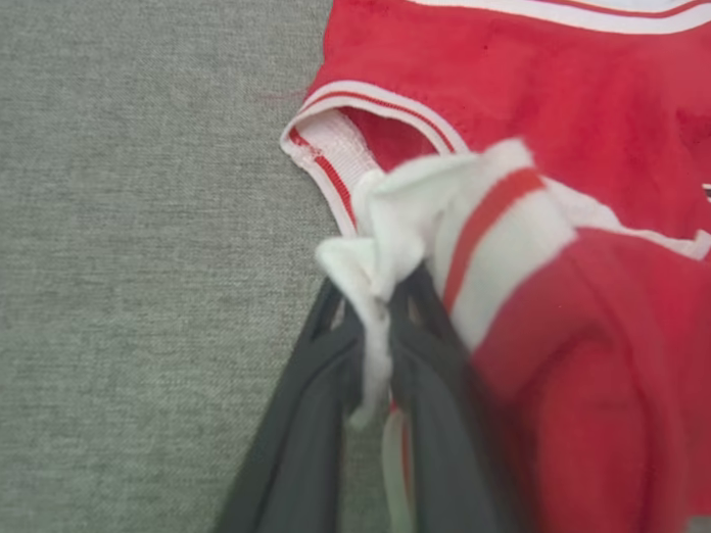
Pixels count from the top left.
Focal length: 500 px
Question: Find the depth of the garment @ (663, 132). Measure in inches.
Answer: 6.5 in

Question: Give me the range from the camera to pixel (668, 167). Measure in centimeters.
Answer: 15.9 cm

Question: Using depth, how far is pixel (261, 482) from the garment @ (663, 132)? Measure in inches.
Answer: 6.8 in

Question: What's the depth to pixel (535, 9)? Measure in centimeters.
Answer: 19.2 cm

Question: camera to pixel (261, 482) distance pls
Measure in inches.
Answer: 2.5 in

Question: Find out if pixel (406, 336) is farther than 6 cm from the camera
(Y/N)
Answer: Y

